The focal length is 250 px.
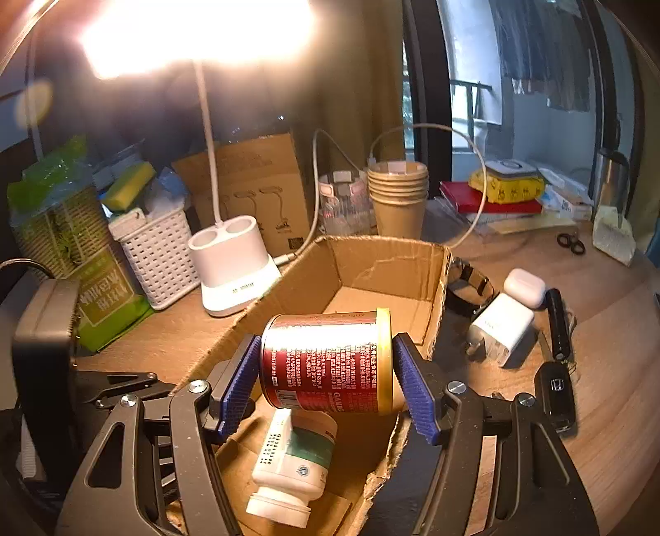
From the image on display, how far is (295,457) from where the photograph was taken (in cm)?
10.8

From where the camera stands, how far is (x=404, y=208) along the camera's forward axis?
0.881 feet

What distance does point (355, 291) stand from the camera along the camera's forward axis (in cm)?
27.3

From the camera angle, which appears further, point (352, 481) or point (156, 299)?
point (156, 299)

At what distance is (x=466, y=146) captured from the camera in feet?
5.90

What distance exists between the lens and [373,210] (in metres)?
0.31

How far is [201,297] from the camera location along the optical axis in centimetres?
30.6

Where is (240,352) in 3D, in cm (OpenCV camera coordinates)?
(-3.6, 3.4, 9.8)

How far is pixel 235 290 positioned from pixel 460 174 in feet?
6.30

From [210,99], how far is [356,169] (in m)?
0.27

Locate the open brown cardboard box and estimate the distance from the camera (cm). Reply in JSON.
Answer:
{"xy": [388, 264], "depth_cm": 24.1}

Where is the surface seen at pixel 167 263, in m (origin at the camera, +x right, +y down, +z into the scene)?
(-0.202, -0.008, 0.279)

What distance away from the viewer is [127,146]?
1.111ft

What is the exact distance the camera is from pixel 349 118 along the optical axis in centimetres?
35.9

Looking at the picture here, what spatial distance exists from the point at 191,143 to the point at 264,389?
1.344 feet

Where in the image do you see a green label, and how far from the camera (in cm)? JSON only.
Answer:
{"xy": [291, 462], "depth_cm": 10.5}

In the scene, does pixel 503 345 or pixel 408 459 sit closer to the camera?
pixel 408 459

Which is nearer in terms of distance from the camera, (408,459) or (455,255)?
(408,459)

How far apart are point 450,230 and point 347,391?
13.11 inches
